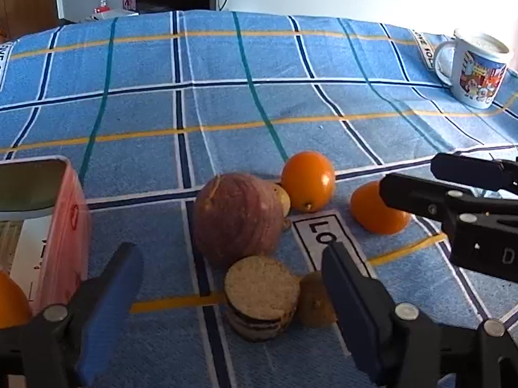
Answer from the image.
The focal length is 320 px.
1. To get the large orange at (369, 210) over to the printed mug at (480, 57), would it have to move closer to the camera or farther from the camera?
Farther.
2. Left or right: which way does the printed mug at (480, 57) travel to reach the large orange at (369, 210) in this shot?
Left.
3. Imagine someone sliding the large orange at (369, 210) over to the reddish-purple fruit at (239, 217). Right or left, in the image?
Left.
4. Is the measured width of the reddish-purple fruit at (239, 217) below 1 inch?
No.
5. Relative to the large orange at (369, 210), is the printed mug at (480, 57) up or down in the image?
Up.
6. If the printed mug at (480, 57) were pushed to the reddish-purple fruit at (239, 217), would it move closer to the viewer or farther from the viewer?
Closer.
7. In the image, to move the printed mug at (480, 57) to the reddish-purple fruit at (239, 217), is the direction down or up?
Down.
